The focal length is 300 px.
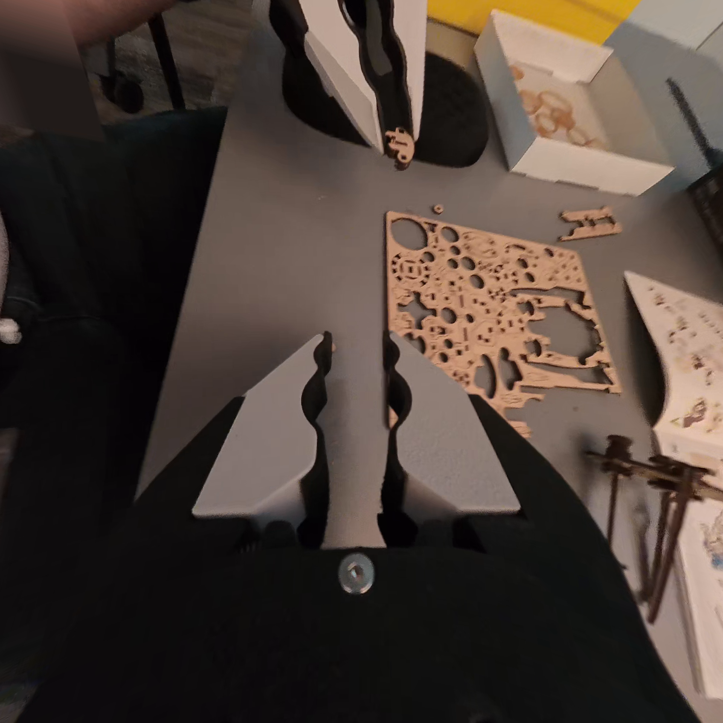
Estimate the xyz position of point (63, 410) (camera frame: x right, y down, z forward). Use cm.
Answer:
(-24.2, 4.0, 24.7)

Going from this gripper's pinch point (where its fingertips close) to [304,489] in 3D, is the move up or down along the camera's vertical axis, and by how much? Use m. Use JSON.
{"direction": "down", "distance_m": 0.043}

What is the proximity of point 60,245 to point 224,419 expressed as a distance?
0.344 m

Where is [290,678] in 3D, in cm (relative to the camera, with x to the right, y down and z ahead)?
(-0.9, 4.2, 4.0)

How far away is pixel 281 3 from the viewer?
147 mm

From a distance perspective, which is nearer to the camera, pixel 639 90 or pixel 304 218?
pixel 304 218

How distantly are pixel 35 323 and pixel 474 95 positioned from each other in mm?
447

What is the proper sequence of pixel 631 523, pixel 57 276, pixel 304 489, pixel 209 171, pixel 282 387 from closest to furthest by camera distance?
pixel 304 489
pixel 282 387
pixel 631 523
pixel 57 276
pixel 209 171

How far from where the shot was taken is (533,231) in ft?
0.893

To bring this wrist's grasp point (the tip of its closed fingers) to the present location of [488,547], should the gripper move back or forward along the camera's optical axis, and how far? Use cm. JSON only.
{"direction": "back", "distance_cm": 9.6}

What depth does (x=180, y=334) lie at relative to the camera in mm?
169

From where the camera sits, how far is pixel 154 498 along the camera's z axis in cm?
6.6

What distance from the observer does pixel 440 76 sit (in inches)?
10.98

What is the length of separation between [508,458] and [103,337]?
355 millimetres

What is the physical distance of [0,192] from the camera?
27.7 cm

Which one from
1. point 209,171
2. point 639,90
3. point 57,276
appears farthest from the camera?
point 639,90

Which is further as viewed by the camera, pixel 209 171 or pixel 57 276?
pixel 209 171

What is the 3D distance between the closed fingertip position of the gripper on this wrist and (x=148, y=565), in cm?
11.6

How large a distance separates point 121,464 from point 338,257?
0.241m

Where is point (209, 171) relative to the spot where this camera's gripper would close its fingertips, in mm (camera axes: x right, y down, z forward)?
(-173, -204, 194)

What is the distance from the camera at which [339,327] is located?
0.195 metres

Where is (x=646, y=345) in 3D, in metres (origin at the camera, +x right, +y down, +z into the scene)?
(0.245, -0.014, 0.260)

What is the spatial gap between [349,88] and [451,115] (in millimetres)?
145

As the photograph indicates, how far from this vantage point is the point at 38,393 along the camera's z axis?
0.246 m

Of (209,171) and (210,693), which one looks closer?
(210,693)

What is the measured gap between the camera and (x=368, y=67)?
0.873 ft

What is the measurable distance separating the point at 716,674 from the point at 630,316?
0.243m
